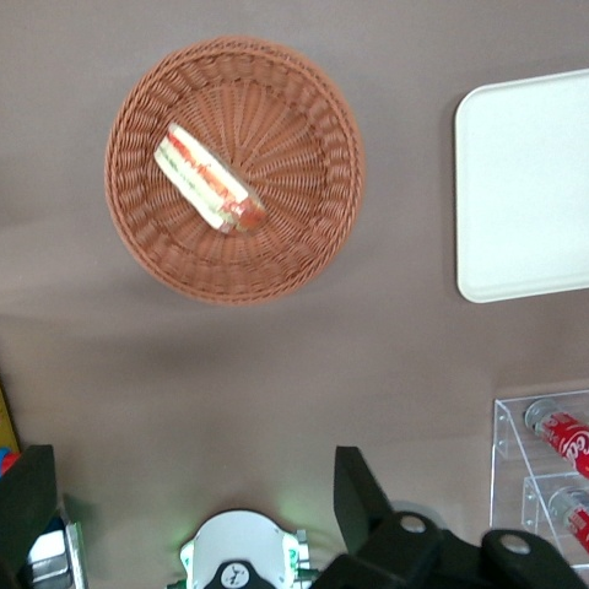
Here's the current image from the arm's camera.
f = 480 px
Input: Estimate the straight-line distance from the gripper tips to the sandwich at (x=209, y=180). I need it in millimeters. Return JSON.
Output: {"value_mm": 372}
